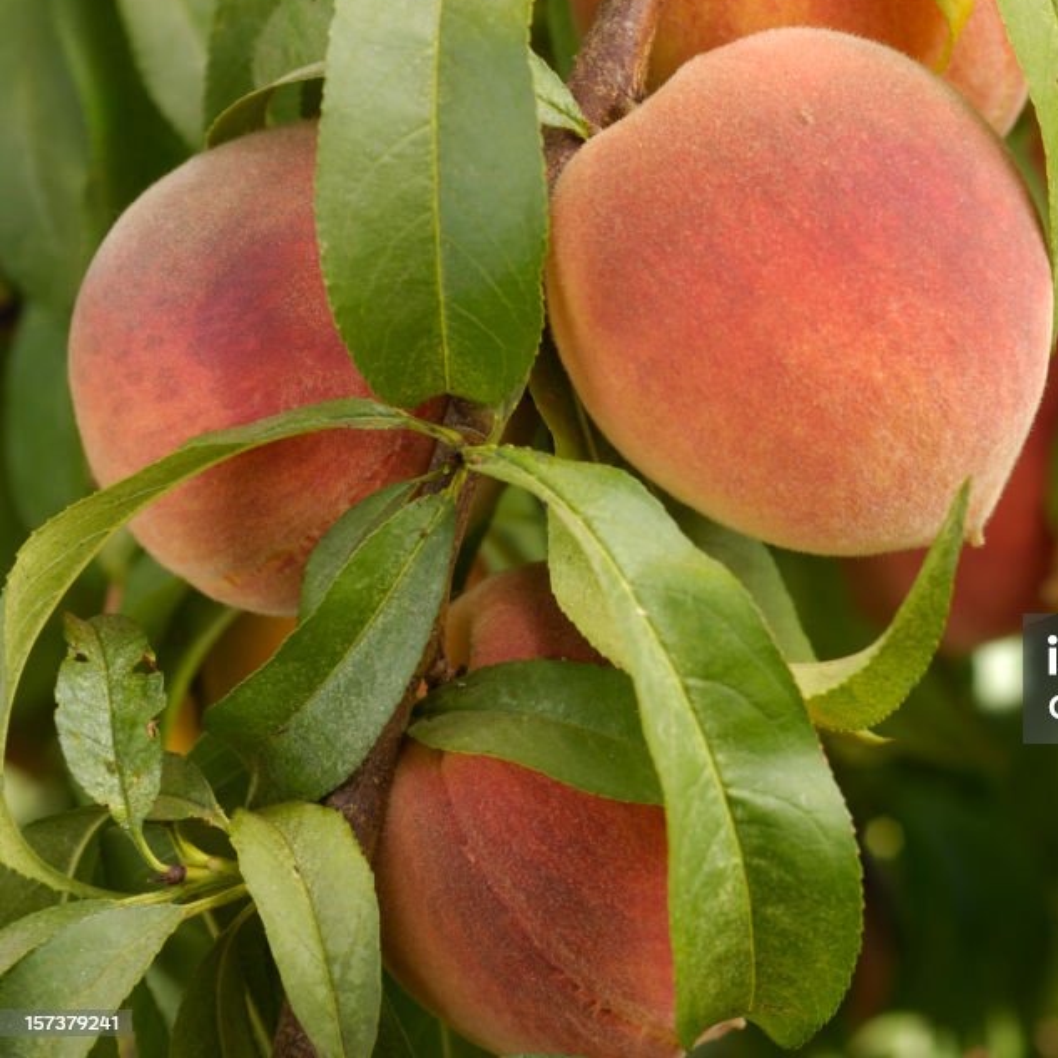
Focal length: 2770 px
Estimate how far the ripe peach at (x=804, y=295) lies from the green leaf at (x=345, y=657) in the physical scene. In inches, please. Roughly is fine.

Around 3 inches.

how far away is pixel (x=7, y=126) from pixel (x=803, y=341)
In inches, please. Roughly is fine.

Close to 11 inches.

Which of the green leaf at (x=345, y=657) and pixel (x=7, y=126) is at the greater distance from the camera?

Probably pixel (x=7, y=126).

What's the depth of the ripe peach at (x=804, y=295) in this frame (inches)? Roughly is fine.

It's roughly 15 inches from the lens.

